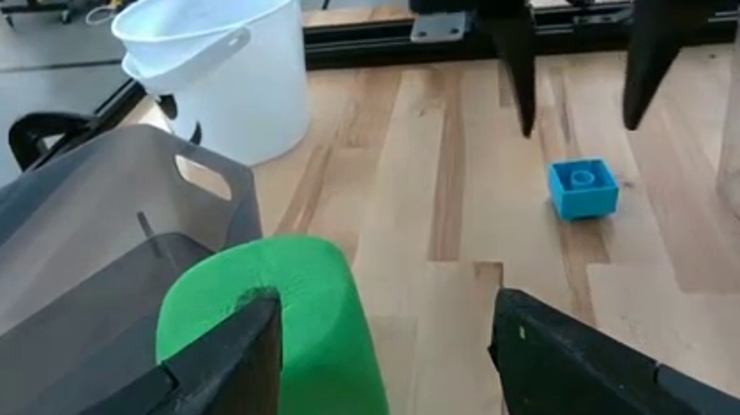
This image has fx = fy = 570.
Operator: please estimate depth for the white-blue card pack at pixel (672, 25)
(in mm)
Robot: This image doesn't seem to have a white-blue card pack in it.
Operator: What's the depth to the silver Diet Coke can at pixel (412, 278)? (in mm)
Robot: I can't answer that: there isn't a silver Diet Coke can in the photo.
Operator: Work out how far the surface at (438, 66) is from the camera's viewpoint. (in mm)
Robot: around 546 mm
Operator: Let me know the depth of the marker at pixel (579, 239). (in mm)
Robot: This photo doesn't show any marker.
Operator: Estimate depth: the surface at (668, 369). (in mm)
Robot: around 75 mm
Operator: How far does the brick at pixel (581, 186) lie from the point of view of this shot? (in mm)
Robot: around 341 mm
